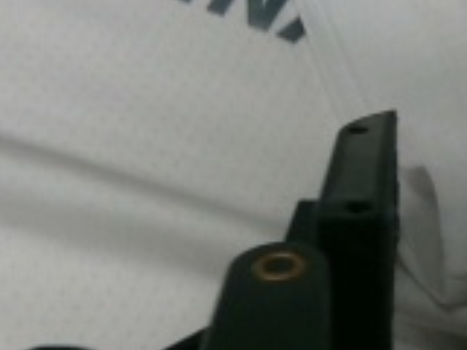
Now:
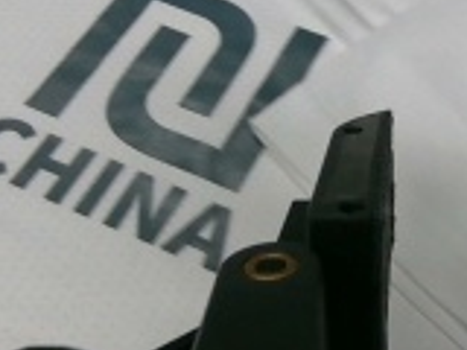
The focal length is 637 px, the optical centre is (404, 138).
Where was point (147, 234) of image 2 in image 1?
[259, 21]
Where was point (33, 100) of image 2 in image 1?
out of view
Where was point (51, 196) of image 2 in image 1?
out of view
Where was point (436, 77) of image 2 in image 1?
out of view
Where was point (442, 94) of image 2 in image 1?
out of view
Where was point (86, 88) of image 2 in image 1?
out of view
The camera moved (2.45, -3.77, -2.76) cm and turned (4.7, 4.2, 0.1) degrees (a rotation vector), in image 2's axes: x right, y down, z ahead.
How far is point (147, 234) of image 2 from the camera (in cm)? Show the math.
In image 1: (259, 21)
Lens distortion: small
Without the rotation = (259, 21) rotated by (-4.7, -4.2, -0.1) degrees = (211, 73)
Parallax in y = 73 - 234 = -161 px
Pixels from centre = 73 - 138 = -65 px
Depth = (focal length * move down - pixels from centre * move ahead) / parallax = (637 * (-3.77) - (-65) * (-2.76)) / (-161) = (-2401.49 - 179.4) / (-161) = -2580.89 / (-161) = 16.0 cm
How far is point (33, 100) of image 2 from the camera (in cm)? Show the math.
In image 1: out of view, so can't triangulate
Depth by eye ~ 17.5 cm
